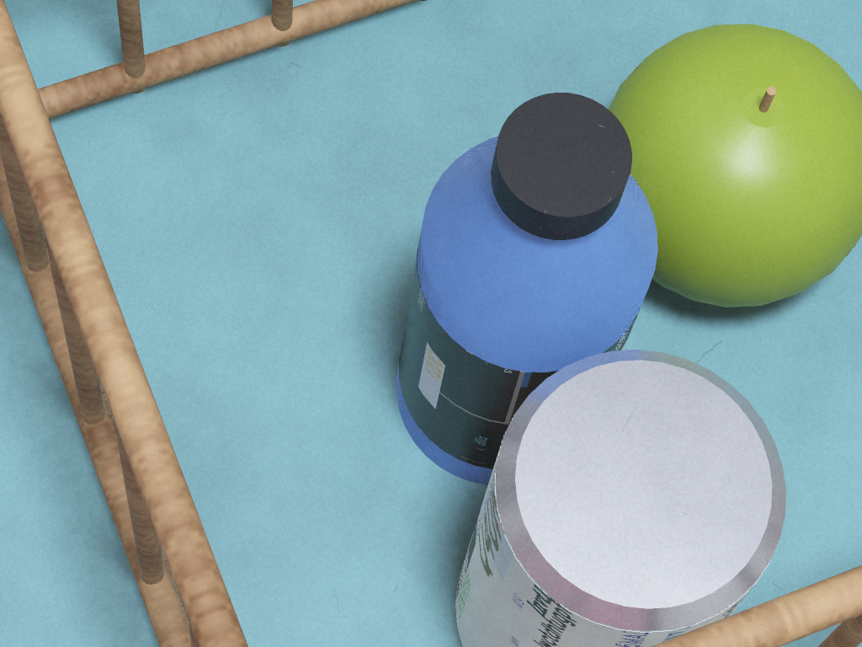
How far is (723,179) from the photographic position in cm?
61.8

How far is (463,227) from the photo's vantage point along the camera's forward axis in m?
0.545

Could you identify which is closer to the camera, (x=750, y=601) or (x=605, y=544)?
(x=605, y=544)

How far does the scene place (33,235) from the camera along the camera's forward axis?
632 millimetres

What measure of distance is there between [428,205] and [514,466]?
7.1cm

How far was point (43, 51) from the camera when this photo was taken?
692 millimetres

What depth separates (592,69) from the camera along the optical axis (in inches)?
27.65

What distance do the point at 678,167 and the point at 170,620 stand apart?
0.588 feet

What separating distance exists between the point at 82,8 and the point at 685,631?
28.3cm

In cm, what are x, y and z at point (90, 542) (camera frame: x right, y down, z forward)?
(-9.2, 5.9, 64.1)

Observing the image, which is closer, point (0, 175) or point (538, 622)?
point (538, 622)

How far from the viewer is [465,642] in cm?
62.5

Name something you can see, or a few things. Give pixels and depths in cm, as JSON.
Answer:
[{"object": "can", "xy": [622, 509], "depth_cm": 52.7}]

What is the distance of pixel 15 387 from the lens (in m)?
0.655

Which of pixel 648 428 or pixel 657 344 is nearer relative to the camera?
pixel 648 428

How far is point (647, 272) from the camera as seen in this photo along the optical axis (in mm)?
558

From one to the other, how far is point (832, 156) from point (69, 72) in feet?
0.733

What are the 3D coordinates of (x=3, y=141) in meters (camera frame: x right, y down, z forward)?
(-0.104, -0.044, 0.577)
